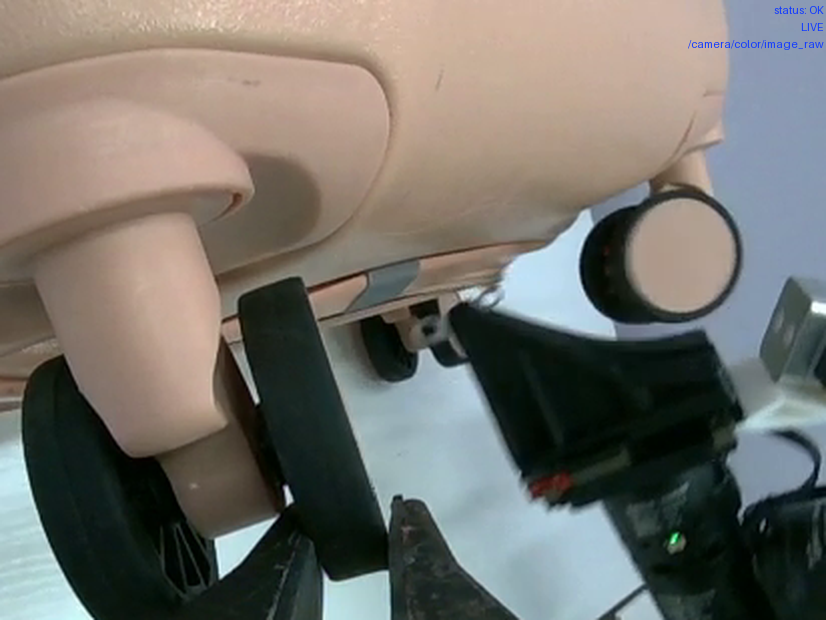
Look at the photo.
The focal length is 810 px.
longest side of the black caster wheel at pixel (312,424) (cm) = 5
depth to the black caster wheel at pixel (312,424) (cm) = 13
